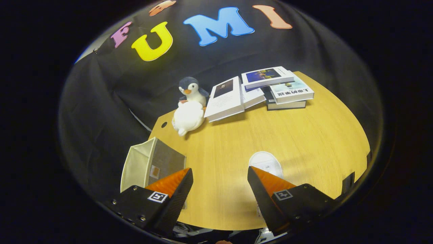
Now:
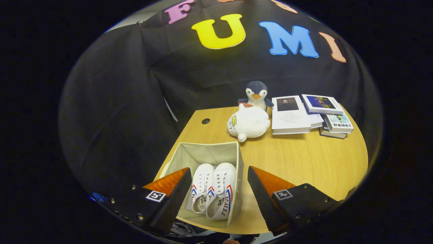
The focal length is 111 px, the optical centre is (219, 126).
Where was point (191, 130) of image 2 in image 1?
[155, 135]
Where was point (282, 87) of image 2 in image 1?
[225, 73]
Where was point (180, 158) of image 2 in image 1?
[135, 158]
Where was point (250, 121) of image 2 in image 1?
[185, 115]
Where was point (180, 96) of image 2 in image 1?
[143, 108]
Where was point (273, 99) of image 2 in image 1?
[213, 87]
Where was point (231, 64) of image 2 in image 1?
[170, 68]
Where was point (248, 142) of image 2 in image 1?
[191, 135]
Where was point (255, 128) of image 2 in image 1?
[190, 121]
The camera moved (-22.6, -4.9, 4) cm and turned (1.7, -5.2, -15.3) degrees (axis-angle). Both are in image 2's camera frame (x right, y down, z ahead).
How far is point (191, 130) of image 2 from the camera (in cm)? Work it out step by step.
In image 1: (155, 135)
Lens distortion: too large to triangulate
Depth by eye ≈ 70.5 cm
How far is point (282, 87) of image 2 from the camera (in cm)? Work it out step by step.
In image 1: (225, 73)
Lens distortion: too large to triangulate
Depth by eye ≈ 61.0 cm
